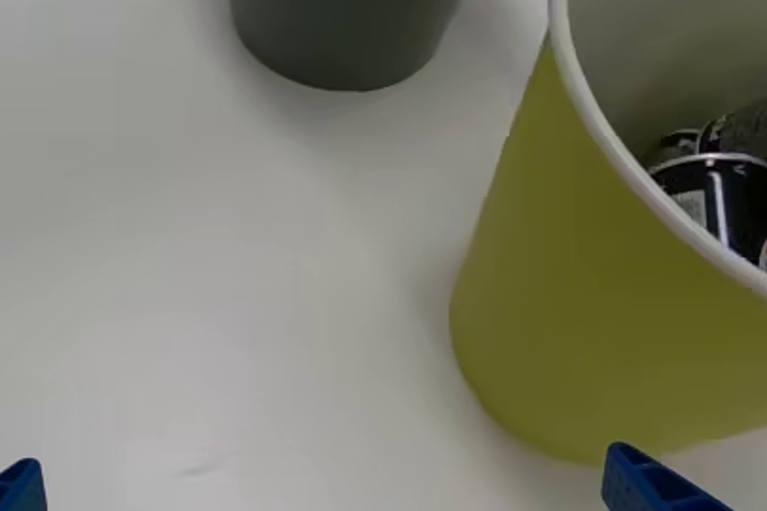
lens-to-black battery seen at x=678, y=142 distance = 37 cm.
